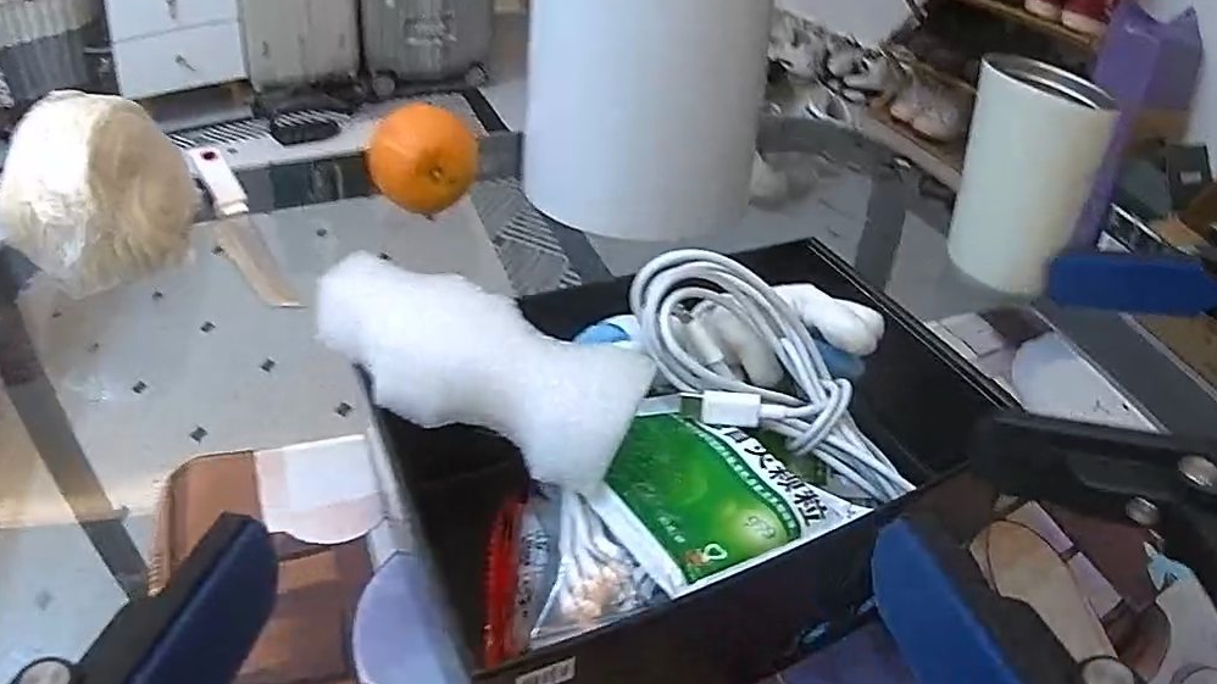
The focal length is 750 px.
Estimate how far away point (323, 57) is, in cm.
174.9
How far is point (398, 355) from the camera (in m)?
0.19
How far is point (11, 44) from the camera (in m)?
1.45
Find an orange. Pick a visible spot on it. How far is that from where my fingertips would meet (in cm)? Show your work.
Where the fingertips would meet: pixel (577, 500), depth ~ 13.1 cm
Orange: pixel (422, 157), depth ~ 40.2 cm
Forward = object depth - fingertip depth = 40.2 - 13.1 = 27.1 cm
Right of the fingertips ~ -8.6 cm
Down from the fingertips ~ -11.6 cm
Straight-line distance = sqrt(forward**2 + right**2 + down**2) = sqrt(27.1**2 + (-8.6)**2 + (-11.6)**2) = 30.7 cm
